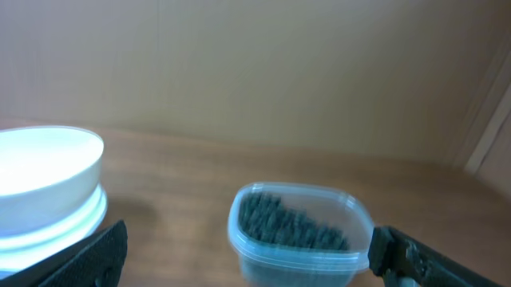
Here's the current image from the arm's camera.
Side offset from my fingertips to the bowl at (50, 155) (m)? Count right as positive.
-0.290
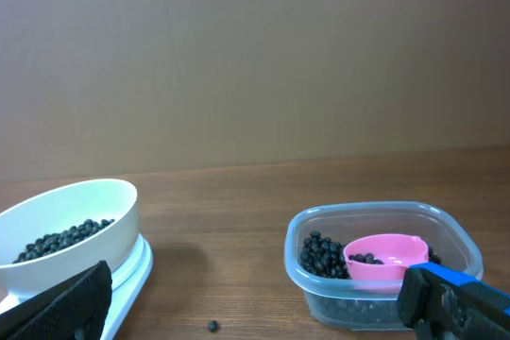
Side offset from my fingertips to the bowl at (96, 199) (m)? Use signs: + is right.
-0.222
